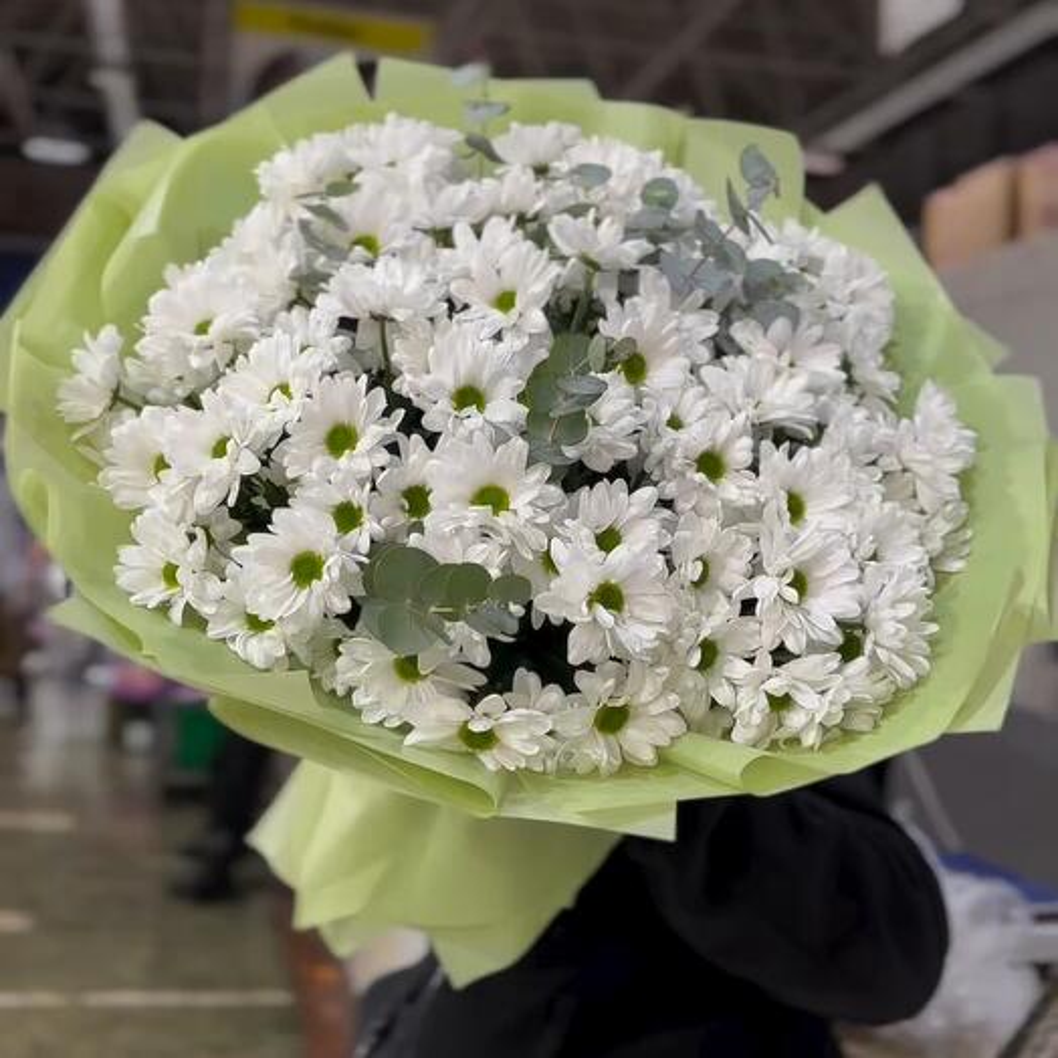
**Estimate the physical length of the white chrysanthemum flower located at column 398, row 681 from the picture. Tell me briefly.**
It measures roughly 62 millimeters.

